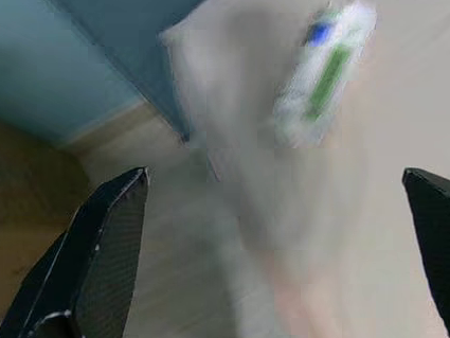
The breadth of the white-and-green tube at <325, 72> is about 2 inches.
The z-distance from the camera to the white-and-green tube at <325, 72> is 14 inches.
